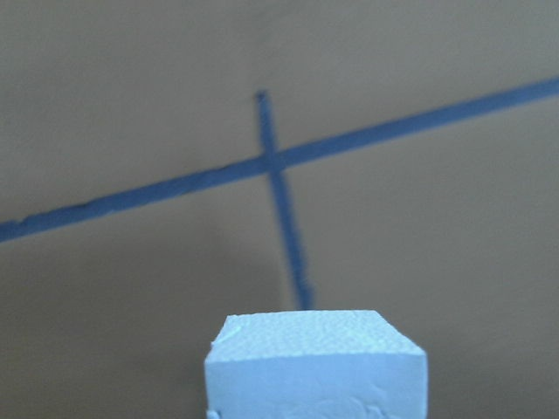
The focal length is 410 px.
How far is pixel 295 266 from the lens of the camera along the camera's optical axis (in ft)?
0.71

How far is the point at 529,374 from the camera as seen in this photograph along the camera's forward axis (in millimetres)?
220

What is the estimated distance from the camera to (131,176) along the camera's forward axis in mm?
216

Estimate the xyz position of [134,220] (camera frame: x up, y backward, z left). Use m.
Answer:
(-0.004, -0.215, 0.077)

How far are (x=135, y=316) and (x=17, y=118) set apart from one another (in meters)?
0.12

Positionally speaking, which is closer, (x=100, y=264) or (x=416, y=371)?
(x=416, y=371)

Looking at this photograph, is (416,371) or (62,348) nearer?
(416,371)

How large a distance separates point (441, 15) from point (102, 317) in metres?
0.25

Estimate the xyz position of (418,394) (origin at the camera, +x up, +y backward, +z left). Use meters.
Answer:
(-0.053, -0.119, -0.041)

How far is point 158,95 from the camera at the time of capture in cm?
21.9

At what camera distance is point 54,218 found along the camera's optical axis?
0.701 feet

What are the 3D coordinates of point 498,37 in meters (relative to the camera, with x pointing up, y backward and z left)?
(0.099, -0.229, -0.124)

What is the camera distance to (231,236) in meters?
0.22

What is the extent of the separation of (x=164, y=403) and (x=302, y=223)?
118 millimetres

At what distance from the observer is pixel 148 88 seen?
0.717 feet

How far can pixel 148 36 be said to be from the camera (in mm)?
220

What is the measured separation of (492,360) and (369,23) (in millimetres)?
197

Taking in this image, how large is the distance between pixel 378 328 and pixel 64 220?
169 millimetres

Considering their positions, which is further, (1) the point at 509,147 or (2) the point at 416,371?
(1) the point at 509,147

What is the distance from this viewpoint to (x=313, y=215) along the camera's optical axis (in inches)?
8.63

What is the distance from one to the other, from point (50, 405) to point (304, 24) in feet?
0.80
